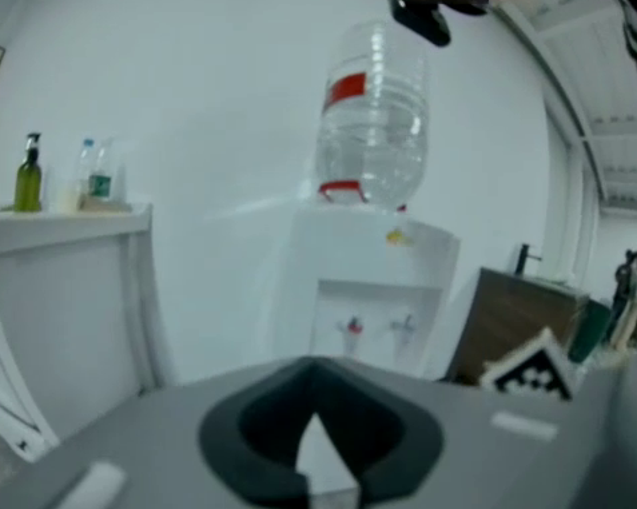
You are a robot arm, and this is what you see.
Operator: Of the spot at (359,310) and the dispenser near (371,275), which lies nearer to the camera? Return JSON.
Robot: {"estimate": "dispenser near (371,275)"}
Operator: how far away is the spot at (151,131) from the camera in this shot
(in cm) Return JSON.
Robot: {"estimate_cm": 43.9}
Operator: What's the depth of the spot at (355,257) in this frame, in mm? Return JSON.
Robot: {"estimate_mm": 287}
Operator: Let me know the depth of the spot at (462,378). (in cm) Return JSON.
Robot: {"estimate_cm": 90.0}
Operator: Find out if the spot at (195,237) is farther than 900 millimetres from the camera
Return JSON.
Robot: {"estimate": false}
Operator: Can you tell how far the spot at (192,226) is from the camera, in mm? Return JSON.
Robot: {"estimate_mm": 526}
